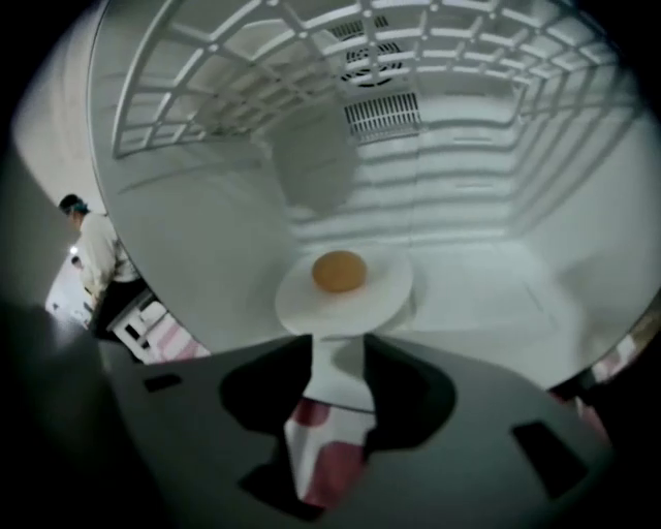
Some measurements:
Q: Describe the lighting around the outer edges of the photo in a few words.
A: Dark, with black corners
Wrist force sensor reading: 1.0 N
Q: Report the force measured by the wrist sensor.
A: 1.0 N
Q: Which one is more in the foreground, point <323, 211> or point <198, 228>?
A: Point <198, 228>
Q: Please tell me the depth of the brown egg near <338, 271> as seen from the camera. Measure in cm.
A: 14.7 cm
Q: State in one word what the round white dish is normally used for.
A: Serving
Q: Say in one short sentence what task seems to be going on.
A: The gripper seems to be moving an egg on a plate into or out of a white compartment with a wire rack.
